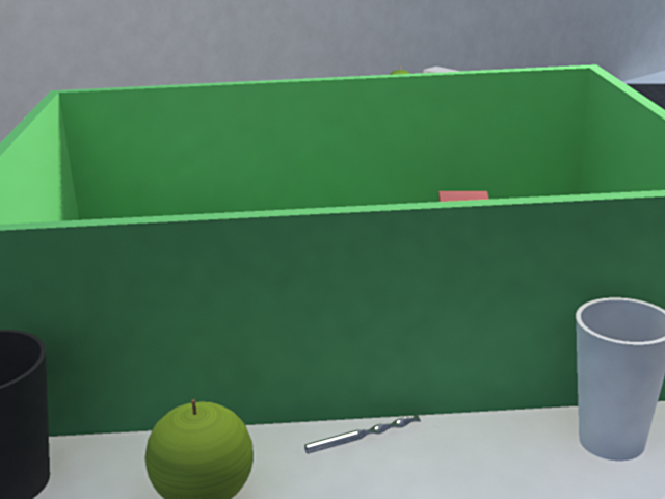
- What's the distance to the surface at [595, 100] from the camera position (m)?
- From where the picture was taken, the surface at [595, 100] is about 0.961 metres away.
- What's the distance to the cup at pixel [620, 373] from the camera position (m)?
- From where the picture was taken, the cup at pixel [620, 373] is about 0.587 metres away.
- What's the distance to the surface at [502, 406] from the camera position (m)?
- From where the picture was taken, the surface at [502, 406] is about 0.681 metres away.
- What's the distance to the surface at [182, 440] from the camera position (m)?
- From where the picture was taken, the surface at [182, 440] is about 0.560 metres away.
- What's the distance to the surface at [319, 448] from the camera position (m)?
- From where the picture was taken, the surface at [319, 448] is about 0.640 metres away.
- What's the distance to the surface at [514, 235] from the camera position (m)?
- From where the picture was taken, the surface at [514, 235] is about 0.623 metres away.
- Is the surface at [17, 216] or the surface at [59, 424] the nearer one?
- In the comparison between the surface at [17, 216] and the surface at [59, 424], the closer to the camera is the surface at [59, 424].
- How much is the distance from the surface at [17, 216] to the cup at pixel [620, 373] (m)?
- Measured point to point, the surface at [17, 216] and the cup at pixel [620, 373] are 0.525 metres apart.
